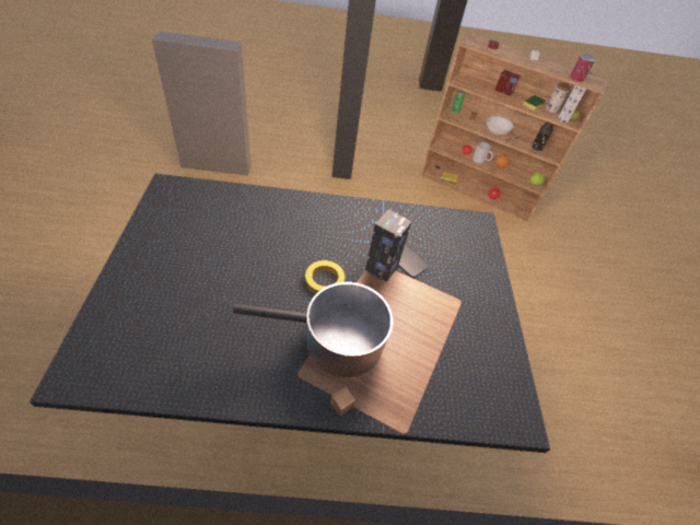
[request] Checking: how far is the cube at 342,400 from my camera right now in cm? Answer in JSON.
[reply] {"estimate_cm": 96.2}
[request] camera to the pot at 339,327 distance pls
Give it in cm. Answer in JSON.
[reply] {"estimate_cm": 112.3}
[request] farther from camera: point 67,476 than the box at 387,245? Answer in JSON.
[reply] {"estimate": true}
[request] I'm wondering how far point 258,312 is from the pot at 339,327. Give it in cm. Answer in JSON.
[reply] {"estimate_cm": 23.8}
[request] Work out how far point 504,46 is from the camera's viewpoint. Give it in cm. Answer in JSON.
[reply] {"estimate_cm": 233.9}
